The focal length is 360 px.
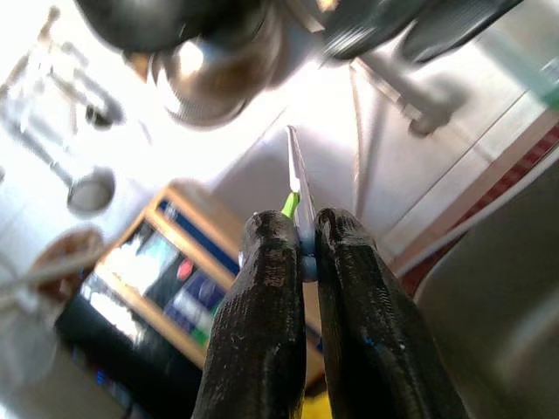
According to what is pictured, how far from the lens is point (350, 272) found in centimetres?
7.0

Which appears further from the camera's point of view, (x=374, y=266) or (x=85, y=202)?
(x=85, y=202)

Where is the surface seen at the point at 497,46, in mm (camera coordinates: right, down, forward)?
(274, -204, 435)

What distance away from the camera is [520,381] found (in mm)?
375

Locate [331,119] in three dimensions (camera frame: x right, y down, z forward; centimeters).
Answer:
(7.8, -13.4, 52.4)

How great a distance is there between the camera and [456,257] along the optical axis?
1.379 ft

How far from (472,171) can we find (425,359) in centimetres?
51.7

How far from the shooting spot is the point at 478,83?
49.0cm

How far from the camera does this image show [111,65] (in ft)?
1.847

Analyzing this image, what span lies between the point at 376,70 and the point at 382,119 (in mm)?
69

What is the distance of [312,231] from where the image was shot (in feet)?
0.330

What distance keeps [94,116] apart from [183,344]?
397 millimetres

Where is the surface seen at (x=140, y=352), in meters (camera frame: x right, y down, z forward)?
(-0.159, 0.165, 0.402)

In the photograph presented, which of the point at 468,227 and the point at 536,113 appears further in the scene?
the point at 536,113

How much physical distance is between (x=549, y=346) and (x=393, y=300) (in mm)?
447

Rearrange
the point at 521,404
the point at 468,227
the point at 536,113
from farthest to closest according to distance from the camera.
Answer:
the point at 536,113 → the point at 468,227 → the point at 521,404

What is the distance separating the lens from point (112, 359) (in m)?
0.410

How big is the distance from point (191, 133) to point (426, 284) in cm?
40.5

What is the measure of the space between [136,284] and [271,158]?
0.265m

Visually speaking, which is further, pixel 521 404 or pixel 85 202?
pixel 85 202

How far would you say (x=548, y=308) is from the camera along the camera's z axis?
403mm

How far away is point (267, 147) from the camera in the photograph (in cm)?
54.4

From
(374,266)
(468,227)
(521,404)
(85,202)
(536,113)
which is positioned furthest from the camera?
(85,202)
